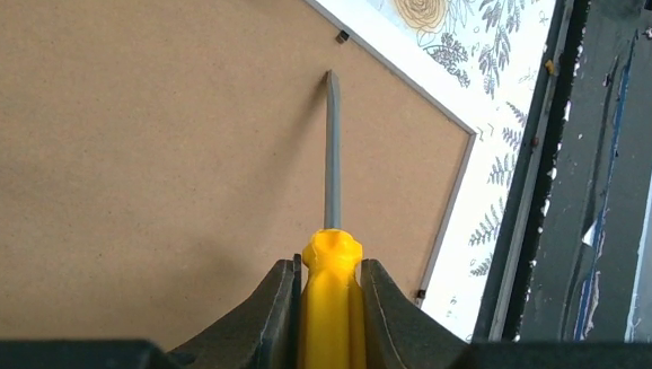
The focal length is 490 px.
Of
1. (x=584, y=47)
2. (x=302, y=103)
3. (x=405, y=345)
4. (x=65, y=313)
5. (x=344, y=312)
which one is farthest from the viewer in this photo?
(x=584, y=47)

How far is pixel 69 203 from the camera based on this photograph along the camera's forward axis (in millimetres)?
156

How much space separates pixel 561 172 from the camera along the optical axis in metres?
0.33

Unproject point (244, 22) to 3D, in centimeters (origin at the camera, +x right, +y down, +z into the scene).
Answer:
(-3.2, -6.3, 19.3)

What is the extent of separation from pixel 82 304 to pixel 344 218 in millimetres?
104

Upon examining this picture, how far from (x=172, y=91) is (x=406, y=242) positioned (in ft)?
0.40

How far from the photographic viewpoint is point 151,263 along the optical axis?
167 millimetres

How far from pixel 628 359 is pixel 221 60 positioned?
17.6 cm

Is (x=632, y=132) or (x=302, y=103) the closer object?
(x=302, y=103)

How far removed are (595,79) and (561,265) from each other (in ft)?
0.48

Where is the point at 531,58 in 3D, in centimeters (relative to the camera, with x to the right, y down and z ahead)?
(13.8, -8.4, 32.2)

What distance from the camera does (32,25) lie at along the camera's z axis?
0.508ft

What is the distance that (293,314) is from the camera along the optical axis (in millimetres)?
96

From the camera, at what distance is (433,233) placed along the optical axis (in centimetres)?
23.7

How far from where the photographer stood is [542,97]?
32.8 cm

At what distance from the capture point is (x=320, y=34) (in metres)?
0.21

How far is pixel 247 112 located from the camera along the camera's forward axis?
0.624ft

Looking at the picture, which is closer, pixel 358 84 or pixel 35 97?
pixel 35 97

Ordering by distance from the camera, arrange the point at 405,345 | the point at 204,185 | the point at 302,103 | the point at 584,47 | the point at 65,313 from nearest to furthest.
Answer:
the point at 405,345, the point at 65,313, the point at 204,185, the point at 302,103, the point at 584,47

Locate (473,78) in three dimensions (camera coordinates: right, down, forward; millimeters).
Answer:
(88, -63, 291)

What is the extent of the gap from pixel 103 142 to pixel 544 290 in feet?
0.90

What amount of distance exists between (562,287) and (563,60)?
16.1 centimetres

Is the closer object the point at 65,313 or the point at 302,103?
the point at 65,313
